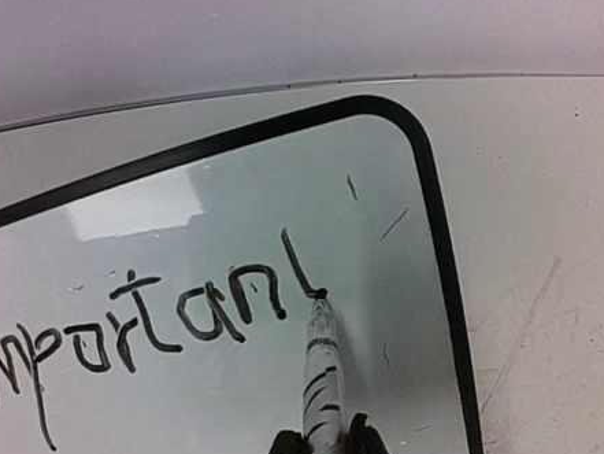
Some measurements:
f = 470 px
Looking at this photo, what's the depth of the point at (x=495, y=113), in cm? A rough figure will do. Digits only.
44
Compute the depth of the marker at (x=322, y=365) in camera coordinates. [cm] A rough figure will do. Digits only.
12
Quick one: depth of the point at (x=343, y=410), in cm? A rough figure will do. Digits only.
10
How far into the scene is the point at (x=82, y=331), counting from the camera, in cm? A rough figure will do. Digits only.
15
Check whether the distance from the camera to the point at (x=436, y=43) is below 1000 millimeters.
Yes.
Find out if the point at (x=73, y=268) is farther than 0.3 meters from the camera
No.
